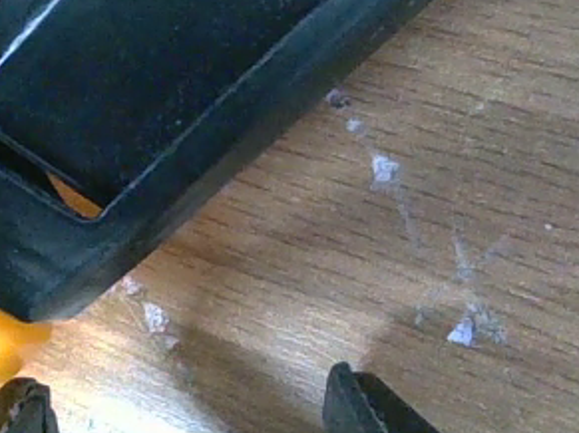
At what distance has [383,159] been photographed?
100 millimetres

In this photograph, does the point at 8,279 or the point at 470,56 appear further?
the point at 470,56

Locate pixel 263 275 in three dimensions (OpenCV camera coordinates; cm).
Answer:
(-0.4, 0.8, 10.6)

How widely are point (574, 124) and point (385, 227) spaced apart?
0.03 m

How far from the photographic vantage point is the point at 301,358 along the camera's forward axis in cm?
10.4

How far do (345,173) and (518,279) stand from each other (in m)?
0.02

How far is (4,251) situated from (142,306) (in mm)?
41

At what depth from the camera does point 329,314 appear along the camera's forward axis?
0.10 meters

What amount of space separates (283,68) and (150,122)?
0.043ft

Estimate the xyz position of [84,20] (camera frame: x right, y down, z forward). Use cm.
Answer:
(-1.8, -1.7, 6.5)

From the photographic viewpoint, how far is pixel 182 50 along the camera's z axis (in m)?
0.07

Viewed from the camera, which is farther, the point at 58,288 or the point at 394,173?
the point at 394,173

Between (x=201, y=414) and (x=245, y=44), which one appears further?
(x=201, y=414)

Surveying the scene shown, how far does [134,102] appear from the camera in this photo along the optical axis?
0.07 metres

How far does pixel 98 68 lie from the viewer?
6.7 centimetres

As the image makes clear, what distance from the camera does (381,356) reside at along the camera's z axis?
10.1 cm

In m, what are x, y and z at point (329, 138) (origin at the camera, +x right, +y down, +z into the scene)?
(0.005, -0.010, 0.103)

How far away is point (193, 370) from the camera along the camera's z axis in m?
0.11

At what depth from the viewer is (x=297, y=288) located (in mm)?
104

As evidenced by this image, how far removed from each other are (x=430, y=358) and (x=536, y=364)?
1.2cm

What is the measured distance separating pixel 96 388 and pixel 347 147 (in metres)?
0.05
